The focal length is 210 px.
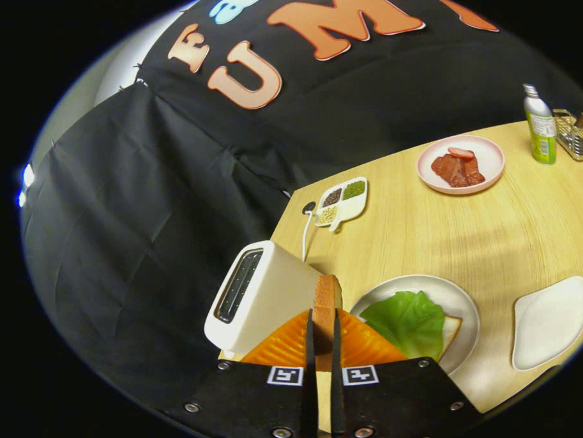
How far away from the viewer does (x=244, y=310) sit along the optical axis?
254 mm

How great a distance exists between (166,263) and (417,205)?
38.77 inches

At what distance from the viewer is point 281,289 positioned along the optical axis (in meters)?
0.302

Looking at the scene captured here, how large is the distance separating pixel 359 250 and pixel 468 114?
0.552 m

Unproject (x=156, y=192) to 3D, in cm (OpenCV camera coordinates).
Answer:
(-67.3, -15.5, 87.3)

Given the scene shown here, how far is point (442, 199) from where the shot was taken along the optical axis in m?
0.326

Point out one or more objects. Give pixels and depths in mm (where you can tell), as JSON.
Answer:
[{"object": "wooden table", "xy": [484, 238], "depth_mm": 216}, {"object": "green-and-white bottle", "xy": [540, 126]}, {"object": "wire holder", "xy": [573, 135]}, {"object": "green lettuce leaf", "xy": [410, 321], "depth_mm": 206}, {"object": "empty white tray", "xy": [552, 321]}, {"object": "white toaster", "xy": [258, 295], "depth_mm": 273}]

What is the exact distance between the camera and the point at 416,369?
0.051 m

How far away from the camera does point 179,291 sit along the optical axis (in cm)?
80.9

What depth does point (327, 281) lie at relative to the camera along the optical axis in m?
0.160

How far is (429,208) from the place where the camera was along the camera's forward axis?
339mm

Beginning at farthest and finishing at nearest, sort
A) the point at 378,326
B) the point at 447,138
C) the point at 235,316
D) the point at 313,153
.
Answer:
the point at 313,153, the point at 447,138, the point at 235,316, the point at 378,326

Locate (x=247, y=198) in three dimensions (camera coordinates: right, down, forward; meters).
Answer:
(-0.233, -0.123, 1.081)

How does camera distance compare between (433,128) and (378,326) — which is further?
(433,128)

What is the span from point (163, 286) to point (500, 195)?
1.165 m

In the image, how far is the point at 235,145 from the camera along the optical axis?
102.8 centimetres

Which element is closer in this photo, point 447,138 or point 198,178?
point 447,138

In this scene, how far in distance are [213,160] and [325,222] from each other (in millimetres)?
801
